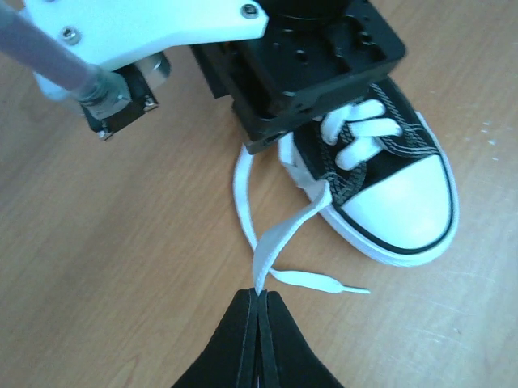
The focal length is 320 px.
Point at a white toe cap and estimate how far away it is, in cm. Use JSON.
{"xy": [405, 210], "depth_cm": 18.2}
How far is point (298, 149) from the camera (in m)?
0.203
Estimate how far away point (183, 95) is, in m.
0.242
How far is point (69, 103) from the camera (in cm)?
10.0
